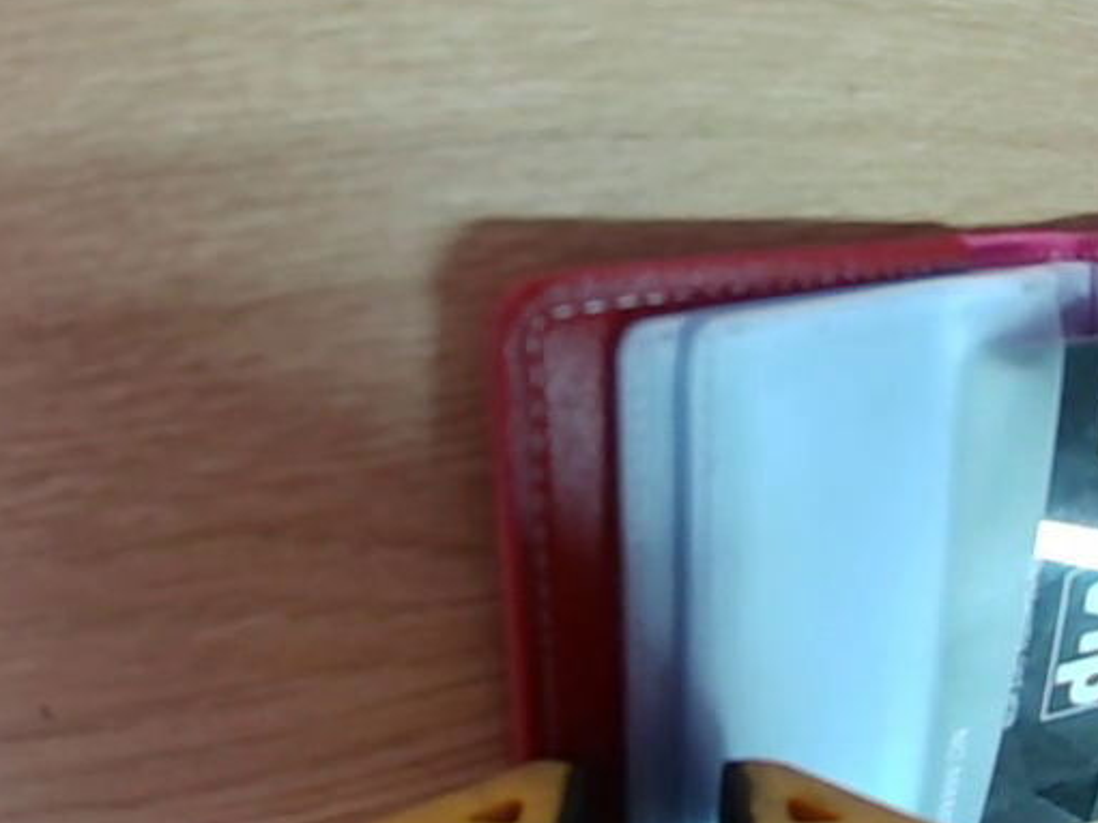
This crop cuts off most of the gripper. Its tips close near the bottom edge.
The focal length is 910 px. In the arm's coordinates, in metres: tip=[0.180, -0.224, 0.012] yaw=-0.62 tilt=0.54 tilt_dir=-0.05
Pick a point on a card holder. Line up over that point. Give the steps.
Card holder: pixel (557, 495)
Going straight down, the gripper lands at: (646, 781)
Offset right in the picture ≈ -0.009 m
Offset up in the picture ≈ 0.034 m
Picture right, in the arm's axes = (cos(yaw), sin(yaw)) = (cos(-0.62), sin(-0.62)) = (0.814, -0.581)
Picture up, in the arm's axes = (-sin(yaw), cos(yaw)) = (0.581, 0.814)
Move = offset right * picture right + offset up * picture up = -0.009 * (0.814, -0.581) + 0.034 * (0.581, 0.814) = (0.012, 0.033) m
Target = tip + move = (0.180, -0.224) + (0.012, 0.033) = (0.192, -0.191) m
Distance to move = sqrt(0.012^2 + 0.033^2) = 0.035 m
Lined up to begin with (within 0.02 m)? 0.035 >= 0.02, so no
